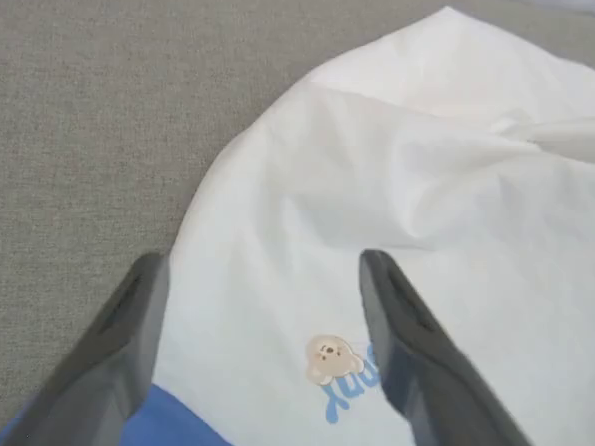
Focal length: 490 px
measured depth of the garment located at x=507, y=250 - 249mm.
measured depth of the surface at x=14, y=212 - 203mm.
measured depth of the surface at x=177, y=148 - 241mm.
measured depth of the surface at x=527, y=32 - 399mm.
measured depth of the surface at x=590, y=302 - 245mm.
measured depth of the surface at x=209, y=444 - 177mm.
